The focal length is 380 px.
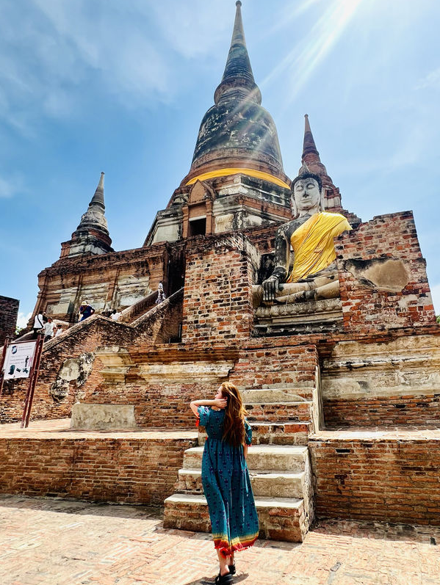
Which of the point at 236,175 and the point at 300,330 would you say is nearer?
the point at 300,330

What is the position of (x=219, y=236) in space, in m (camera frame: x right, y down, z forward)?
(-0.02, -1.89, 12.74)

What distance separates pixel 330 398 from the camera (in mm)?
4079

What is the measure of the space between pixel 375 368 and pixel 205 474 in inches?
98.4

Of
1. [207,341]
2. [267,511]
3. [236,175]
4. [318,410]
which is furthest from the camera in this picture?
[236,175]

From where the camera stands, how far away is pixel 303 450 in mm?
2798

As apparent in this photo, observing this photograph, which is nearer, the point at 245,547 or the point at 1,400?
the point at 245,547

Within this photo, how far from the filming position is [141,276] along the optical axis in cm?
1552

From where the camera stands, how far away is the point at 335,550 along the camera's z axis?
7.34ft

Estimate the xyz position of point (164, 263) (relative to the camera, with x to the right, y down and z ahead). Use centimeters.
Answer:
(-222, -118, 1508)

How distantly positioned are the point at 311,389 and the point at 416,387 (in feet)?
4.11

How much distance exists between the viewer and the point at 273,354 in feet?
13.2

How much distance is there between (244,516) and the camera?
217cm

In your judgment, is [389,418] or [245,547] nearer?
[245,547]

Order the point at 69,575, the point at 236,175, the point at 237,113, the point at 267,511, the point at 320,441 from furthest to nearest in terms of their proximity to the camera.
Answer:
the point at 237,113 > the point at 236,175 > the point at 320,441 > the point at 267,511 > the point at 69,575

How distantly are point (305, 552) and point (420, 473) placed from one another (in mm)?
1042

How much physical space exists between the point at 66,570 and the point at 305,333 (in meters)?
3.69

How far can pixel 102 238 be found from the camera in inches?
845

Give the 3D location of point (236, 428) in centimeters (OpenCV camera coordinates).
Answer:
(10, 81, 229)

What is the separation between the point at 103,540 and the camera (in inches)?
97.9

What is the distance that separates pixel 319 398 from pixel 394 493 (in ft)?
4.05

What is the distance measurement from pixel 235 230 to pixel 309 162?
436 inches

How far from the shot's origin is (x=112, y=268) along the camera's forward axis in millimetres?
16107
